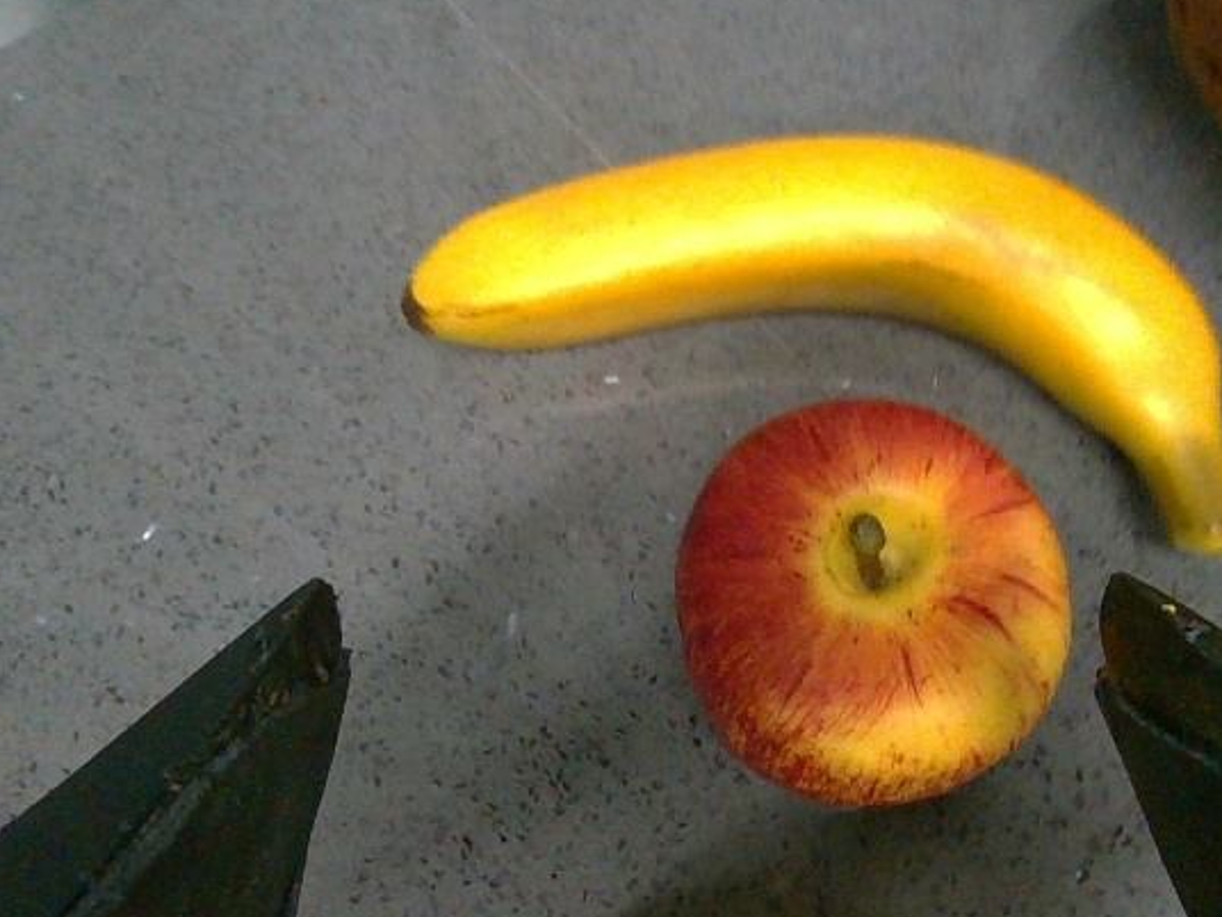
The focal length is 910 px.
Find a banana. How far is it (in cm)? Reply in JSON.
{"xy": [942, 236], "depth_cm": 20.0}
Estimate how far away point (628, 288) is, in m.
0.21
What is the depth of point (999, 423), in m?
0.22
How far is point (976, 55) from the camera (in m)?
0.27
